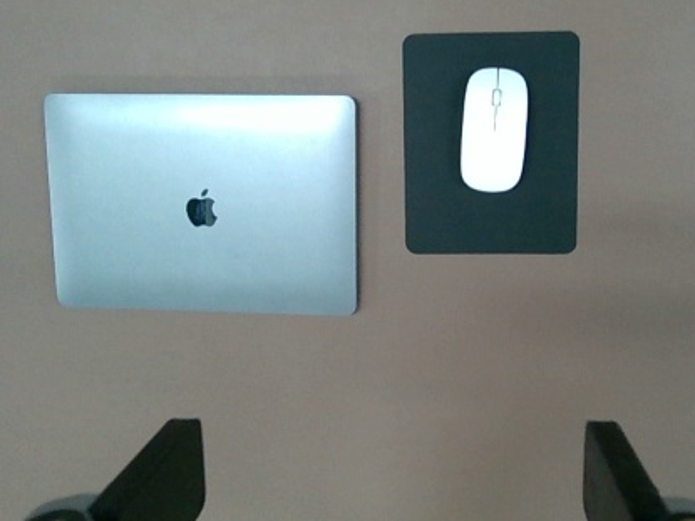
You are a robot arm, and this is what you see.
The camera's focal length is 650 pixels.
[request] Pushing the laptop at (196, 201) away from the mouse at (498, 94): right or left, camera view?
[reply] Left.
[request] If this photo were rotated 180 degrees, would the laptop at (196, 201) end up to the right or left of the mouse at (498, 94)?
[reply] Right.
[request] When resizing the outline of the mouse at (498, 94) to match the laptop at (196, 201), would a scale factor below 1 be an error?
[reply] Yes.
